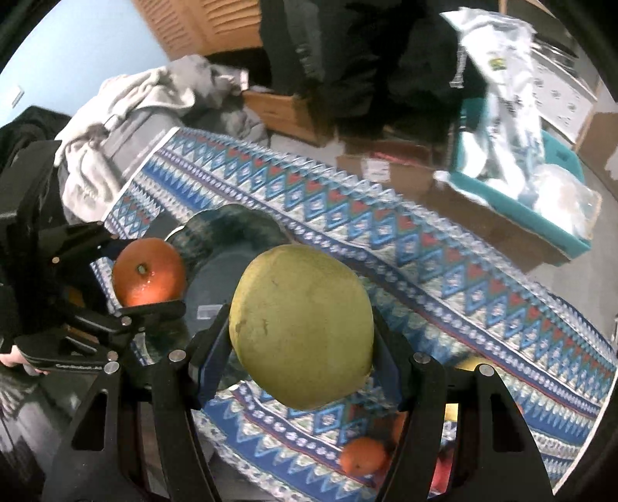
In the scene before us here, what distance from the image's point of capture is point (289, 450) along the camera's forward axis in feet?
0.637

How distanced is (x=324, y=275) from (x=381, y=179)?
1.991 feet

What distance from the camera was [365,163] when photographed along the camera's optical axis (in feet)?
1.953

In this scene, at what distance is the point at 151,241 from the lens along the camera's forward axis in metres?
0.159

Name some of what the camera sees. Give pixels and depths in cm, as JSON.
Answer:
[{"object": "big yellow-green fruit", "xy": [301, 328], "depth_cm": 7.5}, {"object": "plate", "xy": [236, 228], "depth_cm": 35.1}, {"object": "orange", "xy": [149, 272], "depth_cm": 14.3}]

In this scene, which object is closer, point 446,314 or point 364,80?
point 446,314

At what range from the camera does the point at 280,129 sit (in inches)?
33.91

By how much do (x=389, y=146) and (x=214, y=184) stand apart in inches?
20.49

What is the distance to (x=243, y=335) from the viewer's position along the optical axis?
8.0 cm

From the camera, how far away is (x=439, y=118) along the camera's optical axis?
39.9 centimetres

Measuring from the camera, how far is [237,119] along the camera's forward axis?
0.795 metres

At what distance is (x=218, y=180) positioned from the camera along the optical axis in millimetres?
396

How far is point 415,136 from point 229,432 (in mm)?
823

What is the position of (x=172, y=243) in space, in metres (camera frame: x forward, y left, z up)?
(0.334, 0.195, 0.009)

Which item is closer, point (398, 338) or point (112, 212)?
point (398, 338)

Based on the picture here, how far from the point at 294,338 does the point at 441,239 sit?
243 mm

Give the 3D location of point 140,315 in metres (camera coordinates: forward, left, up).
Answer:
(0.128, 0.104, -0.043)

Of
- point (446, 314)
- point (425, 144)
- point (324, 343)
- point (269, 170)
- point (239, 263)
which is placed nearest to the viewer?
point (324, 343)
